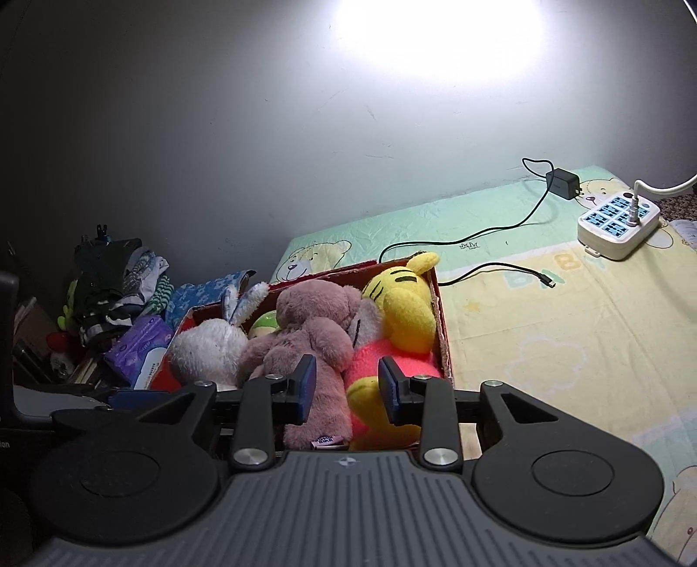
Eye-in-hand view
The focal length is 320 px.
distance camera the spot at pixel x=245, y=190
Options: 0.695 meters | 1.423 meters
0.695 meters
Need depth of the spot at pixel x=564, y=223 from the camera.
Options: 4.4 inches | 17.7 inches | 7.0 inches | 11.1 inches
17.7 inches
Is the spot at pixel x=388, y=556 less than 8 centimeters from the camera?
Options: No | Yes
Yes
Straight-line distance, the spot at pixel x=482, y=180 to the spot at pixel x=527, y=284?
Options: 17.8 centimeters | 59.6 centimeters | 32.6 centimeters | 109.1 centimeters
32.6 centimeters
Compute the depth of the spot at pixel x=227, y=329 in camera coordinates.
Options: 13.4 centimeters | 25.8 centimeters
25.8 centimeters
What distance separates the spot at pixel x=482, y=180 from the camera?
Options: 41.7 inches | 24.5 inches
24.5 inches
